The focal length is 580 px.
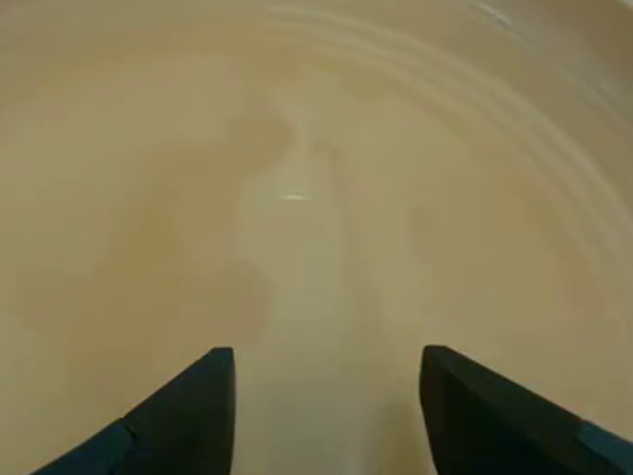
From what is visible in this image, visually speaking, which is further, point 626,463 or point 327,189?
point 327,189

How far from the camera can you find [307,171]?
15.6cm

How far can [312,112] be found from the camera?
6.55 inches

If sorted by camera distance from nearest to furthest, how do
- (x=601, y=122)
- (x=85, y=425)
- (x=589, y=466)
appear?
(x=589, y=466), (x=85, y=425), (x=601, y=122)

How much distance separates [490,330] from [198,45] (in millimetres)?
115

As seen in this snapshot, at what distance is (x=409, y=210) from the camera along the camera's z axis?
0.153m

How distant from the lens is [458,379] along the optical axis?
0.090m

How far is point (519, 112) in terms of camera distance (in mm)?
170

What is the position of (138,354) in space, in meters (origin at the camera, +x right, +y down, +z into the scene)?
(-0.040, 0.026, 0.126)

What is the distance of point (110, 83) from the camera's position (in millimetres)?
165

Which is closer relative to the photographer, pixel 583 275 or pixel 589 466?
pixel 589 466

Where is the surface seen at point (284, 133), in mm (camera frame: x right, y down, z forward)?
(-9, -28, 162)

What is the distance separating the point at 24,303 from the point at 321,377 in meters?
0.071

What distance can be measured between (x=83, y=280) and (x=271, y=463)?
0.200 ft

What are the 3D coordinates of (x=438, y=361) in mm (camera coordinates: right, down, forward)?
(20, 21, 99)

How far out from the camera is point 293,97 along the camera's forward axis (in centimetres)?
16.8

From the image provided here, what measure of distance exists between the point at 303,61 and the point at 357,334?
0.278ft

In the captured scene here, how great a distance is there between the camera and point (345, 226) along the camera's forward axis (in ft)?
0.486

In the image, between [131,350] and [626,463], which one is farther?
[131,350]

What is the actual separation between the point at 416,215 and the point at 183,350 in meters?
0.068

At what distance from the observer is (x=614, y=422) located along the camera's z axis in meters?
0.126

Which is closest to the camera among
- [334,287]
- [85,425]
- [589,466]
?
[589,466]

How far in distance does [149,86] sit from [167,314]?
0.235 feet
